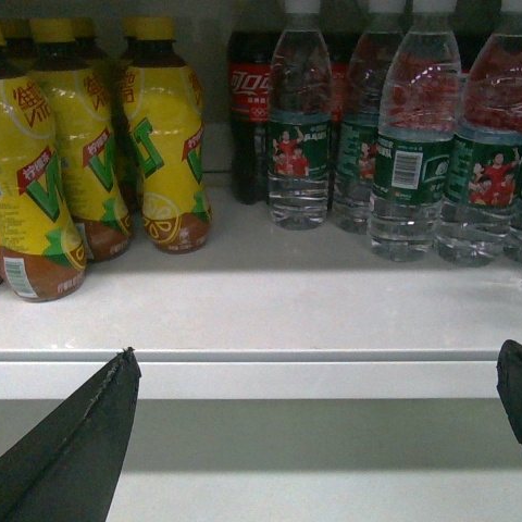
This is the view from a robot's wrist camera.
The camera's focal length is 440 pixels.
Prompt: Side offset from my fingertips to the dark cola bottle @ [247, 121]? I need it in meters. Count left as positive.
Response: +0.037

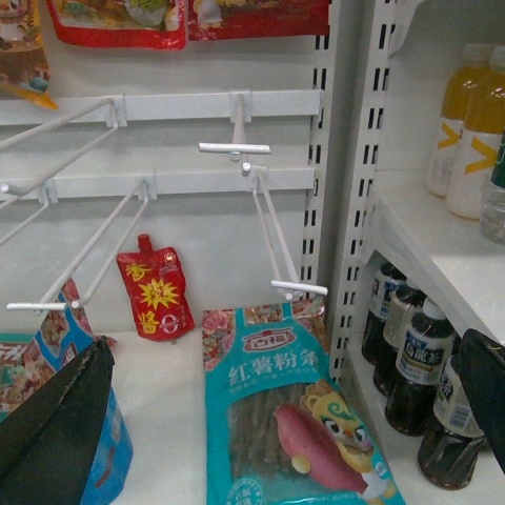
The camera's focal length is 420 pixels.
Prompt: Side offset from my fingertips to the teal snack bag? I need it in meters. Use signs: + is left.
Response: -0.049

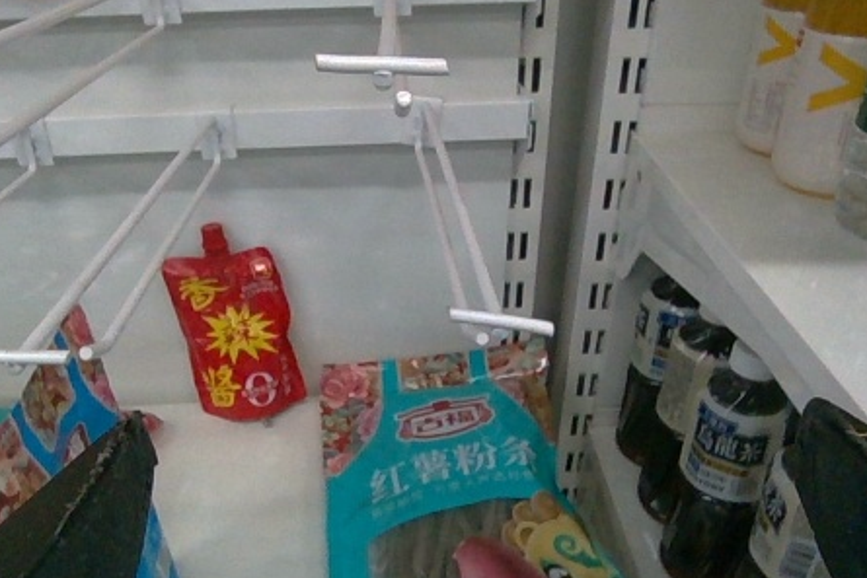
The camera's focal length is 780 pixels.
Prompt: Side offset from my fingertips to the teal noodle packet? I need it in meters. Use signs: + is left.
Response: -0.051

